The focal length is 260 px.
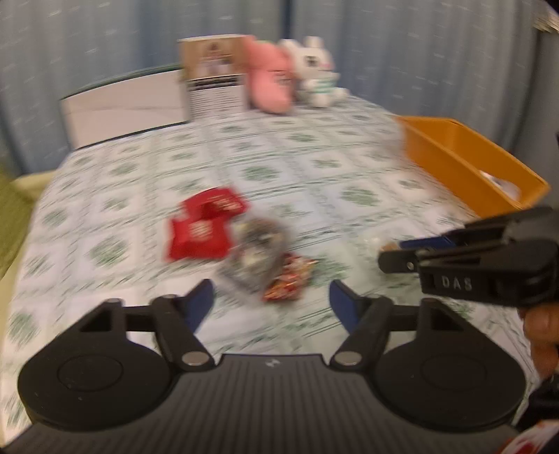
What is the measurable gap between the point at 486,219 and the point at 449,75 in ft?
3.471

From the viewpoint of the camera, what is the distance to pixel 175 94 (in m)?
0.465

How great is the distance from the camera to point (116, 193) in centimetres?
31.5

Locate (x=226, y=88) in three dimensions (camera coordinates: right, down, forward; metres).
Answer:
(-0.101, -0.291, 0.514)

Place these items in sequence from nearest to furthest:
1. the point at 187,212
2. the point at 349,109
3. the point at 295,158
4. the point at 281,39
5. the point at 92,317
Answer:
1. the point at 92,317
2. the point at 187,212
3. the point at 295,158
4. the point at 349,109
5. the point at 281,39

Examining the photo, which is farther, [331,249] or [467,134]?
[467,134]

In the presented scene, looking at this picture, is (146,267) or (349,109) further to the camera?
(349,109)

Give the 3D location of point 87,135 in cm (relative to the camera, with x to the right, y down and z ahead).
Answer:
(-39.0, -18.0, 43.0)

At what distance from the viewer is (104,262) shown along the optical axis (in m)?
0.226

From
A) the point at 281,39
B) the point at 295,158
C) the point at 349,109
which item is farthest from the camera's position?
the point at 281,39

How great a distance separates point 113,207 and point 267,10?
2.223 feet

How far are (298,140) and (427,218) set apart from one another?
24.7cm

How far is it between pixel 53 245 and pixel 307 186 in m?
0.335

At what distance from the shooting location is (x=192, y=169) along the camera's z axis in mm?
360

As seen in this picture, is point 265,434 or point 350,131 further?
point 350,131

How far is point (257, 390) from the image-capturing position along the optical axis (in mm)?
50

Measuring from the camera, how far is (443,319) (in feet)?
0.241

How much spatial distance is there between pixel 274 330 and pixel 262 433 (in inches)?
6.08

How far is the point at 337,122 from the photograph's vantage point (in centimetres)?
51.7

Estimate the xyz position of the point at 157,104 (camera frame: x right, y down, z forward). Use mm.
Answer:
(-235, -238, 462)

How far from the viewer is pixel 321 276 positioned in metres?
0.227

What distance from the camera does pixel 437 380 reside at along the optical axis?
0.045 m

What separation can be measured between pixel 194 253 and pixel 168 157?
231 millimetres
